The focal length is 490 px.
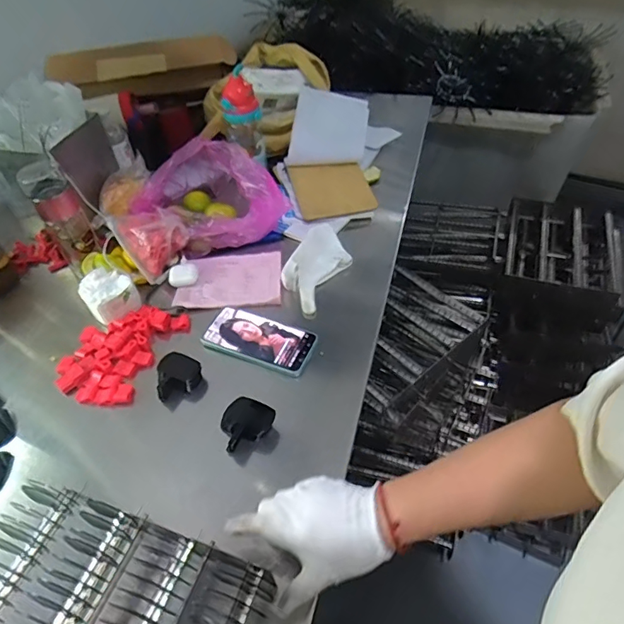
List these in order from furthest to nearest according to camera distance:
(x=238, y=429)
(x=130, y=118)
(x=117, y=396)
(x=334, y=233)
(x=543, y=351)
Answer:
1. (x=543, y=351)
2. (x=130, y=118)
3. (x=334, y=233)
4. (x=117, y=396)
5. (x=238, y=429)

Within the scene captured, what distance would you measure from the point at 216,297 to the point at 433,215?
785mm

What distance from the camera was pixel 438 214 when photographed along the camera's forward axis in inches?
53.13

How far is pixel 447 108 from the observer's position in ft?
4.236

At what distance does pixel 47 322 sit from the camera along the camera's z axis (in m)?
0.955

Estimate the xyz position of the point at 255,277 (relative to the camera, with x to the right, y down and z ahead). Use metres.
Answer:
(-0.094, -0.058, 0.813)

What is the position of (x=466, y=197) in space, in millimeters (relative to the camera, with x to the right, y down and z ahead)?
(545, -405, 1723)

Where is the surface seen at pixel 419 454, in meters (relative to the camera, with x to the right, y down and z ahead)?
(0.224, 0.296, 1.019)

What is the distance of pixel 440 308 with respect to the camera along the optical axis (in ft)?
3.016

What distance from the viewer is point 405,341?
0.916 metres

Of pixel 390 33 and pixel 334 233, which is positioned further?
pixel 390 33

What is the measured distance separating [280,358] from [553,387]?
0.952 m

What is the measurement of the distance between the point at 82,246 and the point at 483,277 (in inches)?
36.43

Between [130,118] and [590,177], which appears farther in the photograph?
[590,177]

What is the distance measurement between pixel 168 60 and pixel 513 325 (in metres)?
1.007

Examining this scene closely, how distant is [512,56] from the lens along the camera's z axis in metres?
1.327

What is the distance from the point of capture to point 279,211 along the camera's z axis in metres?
0.809

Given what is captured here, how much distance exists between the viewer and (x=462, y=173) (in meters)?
1.561

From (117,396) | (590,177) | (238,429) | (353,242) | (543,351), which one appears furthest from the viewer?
(590,177)

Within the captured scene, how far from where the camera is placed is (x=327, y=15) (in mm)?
1322

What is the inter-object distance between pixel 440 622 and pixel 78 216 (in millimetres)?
1198

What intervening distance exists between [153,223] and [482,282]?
0.837 metres

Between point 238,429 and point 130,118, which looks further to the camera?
point 130,118
